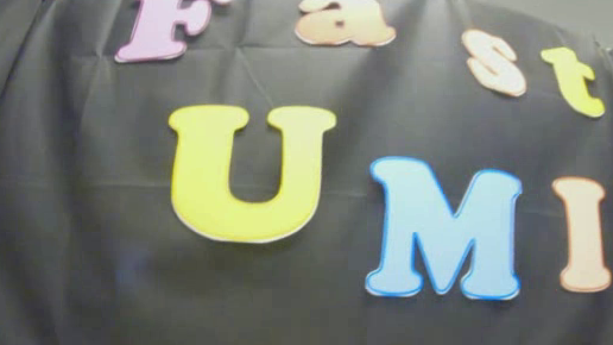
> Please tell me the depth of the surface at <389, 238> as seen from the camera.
about 31.7 in
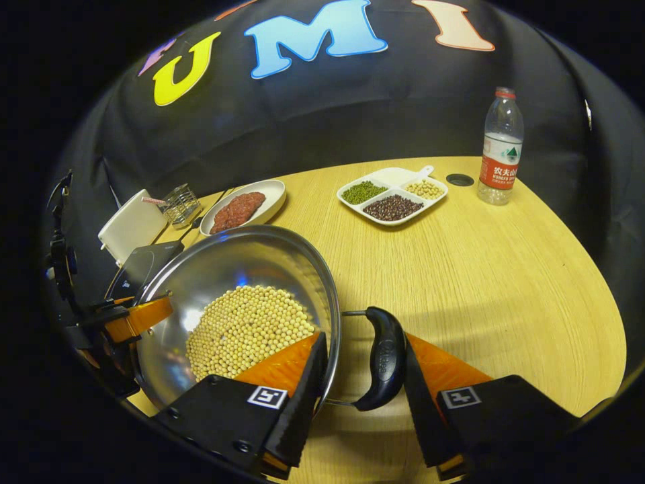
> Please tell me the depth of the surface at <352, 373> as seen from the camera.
about 6.1 in
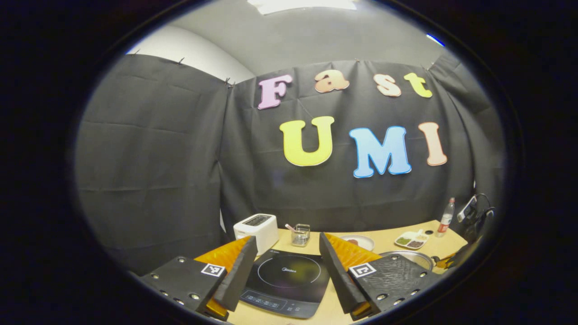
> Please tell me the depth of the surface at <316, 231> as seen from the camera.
about 34.2 in
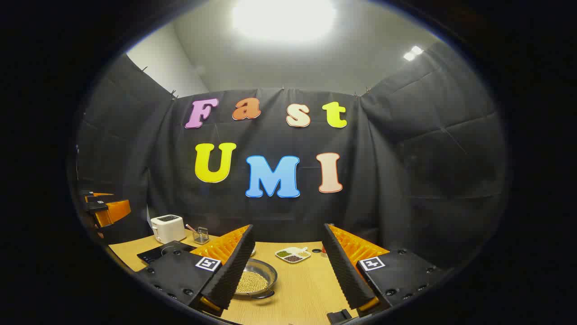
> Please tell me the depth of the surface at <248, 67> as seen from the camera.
about 74.8 in
